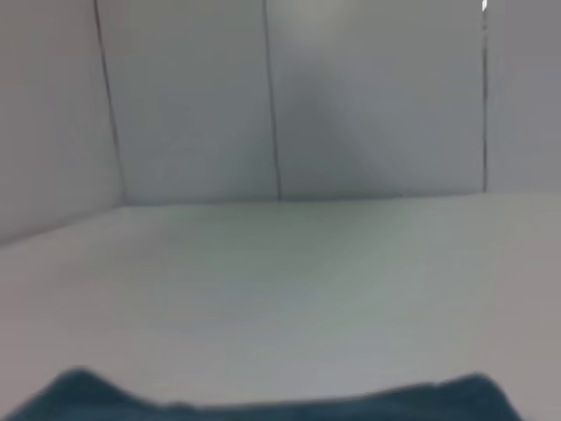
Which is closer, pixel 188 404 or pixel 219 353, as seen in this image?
pixel 188 404

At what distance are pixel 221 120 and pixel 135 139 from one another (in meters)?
0.22

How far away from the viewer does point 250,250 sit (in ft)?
2.33

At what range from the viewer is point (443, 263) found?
574 mm

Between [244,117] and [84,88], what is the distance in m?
0.35

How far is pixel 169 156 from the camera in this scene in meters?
1.19

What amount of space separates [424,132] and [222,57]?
440mm

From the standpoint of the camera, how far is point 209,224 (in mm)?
932

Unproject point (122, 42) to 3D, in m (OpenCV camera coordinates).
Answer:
(-0.359, -0.374, 1.175)

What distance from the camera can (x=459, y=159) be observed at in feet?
3.17

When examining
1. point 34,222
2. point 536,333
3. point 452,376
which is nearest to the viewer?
point 452,376

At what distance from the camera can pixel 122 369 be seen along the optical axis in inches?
15.62

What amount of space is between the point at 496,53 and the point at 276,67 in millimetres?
406

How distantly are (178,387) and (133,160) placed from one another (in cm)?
93.2

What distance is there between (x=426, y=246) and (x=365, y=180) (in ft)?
1.31

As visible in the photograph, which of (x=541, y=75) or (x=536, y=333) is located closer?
(x=536, y=333)

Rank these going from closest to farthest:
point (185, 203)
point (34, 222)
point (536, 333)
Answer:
point (536, 333)
point (34, 222)
point (185, 203)

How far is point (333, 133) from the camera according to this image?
1.04 meters

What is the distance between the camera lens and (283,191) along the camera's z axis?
1.10 metres

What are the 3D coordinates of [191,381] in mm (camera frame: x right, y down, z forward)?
(-65, 116, 366)

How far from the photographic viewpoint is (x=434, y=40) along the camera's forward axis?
0.94m

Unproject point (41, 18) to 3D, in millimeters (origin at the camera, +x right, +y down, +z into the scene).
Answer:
(-469, -373, 1031)

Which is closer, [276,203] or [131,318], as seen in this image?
[131,318]
